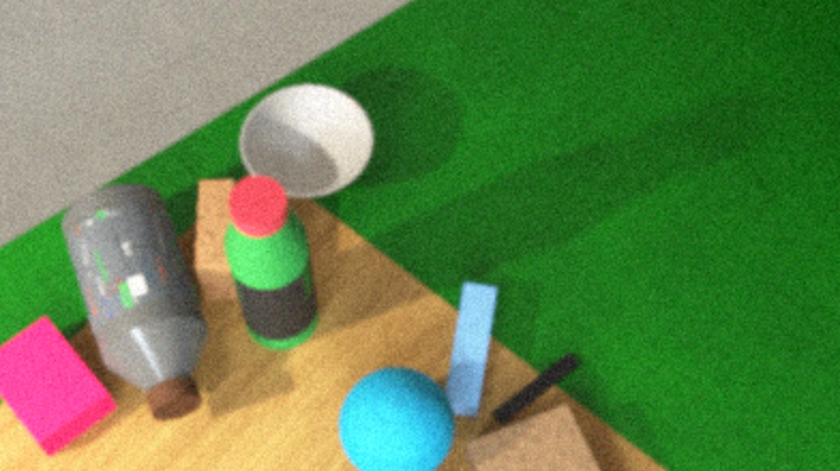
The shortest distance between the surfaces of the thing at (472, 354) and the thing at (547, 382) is 0.8 cm.
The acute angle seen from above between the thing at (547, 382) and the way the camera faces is 50°.
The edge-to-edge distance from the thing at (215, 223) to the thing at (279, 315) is 0.6 cm.
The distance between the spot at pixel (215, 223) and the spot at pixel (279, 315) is 7.7 cm.
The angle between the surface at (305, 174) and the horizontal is 1°.
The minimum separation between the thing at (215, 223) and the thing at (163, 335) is 0.4 cm.
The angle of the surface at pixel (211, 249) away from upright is 90°.
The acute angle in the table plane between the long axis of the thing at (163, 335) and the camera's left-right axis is 68°.
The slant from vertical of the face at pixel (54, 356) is 90°.
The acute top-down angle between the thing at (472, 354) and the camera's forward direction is 9°.
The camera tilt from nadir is 29°.
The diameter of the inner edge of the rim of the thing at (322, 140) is 8.2 cm.
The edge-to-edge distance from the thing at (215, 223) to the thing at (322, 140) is 1.3 cm.
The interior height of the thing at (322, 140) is 3.4 cm.
